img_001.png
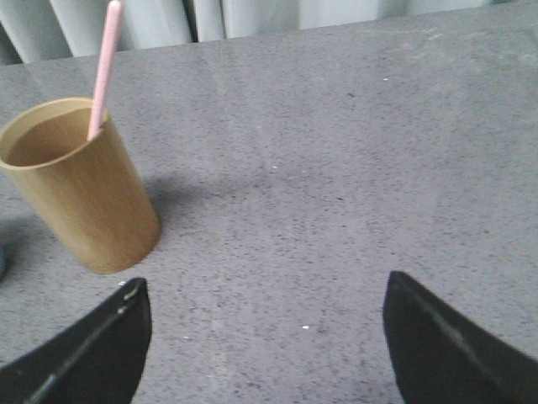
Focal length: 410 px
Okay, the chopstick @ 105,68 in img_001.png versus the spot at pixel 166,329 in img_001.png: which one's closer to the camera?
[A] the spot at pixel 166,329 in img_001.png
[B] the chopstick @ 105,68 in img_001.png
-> B
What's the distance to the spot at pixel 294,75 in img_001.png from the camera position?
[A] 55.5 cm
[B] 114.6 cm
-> A
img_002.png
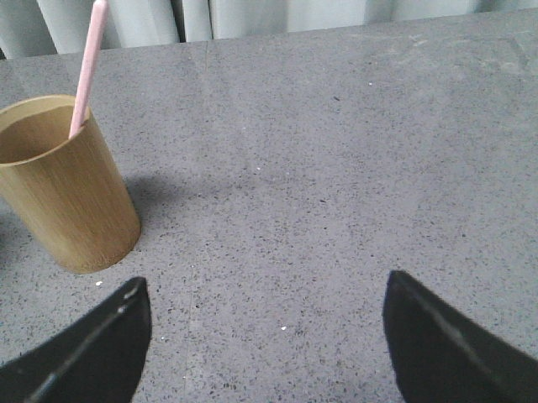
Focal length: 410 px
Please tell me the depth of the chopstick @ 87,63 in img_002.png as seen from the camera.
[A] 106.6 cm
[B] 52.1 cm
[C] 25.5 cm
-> C
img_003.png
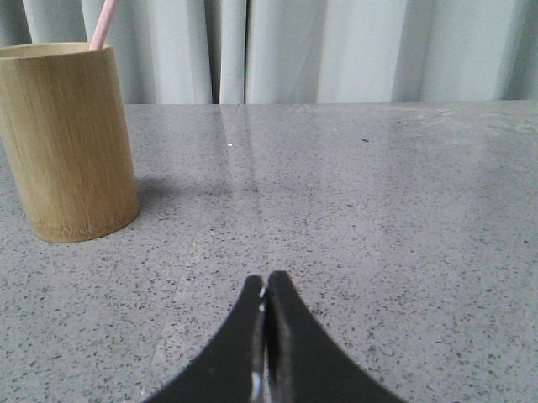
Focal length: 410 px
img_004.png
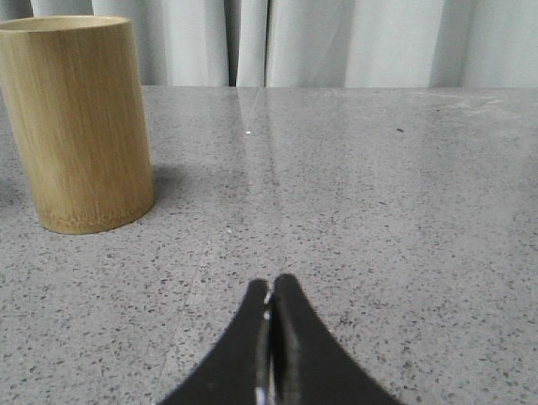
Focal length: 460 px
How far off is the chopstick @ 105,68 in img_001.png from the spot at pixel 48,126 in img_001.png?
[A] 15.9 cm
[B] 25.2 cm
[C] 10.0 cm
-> C
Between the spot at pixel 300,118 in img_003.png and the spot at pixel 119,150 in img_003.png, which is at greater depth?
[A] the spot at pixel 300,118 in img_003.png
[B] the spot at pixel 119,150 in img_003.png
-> A
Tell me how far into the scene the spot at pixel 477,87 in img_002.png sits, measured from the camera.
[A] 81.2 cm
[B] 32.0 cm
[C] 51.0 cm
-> C
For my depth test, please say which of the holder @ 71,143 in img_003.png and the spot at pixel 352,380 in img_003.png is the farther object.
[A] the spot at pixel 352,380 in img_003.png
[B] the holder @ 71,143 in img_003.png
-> B
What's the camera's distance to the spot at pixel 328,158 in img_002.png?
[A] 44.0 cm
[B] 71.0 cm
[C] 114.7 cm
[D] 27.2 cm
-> A
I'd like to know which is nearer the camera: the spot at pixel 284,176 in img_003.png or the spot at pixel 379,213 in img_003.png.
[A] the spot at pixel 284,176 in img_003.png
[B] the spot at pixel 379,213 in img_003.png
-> B
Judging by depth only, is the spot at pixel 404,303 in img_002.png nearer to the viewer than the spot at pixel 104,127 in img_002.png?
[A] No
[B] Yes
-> B
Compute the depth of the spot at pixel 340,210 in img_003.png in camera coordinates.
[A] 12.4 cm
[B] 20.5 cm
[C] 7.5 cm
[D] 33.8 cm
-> D
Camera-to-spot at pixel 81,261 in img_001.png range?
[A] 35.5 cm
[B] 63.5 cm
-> A
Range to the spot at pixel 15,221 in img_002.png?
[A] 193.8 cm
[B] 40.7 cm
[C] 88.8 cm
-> B
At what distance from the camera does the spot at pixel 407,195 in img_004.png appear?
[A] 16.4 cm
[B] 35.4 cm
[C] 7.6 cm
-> B
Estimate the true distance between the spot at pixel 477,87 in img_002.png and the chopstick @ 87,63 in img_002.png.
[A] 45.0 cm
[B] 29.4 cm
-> A
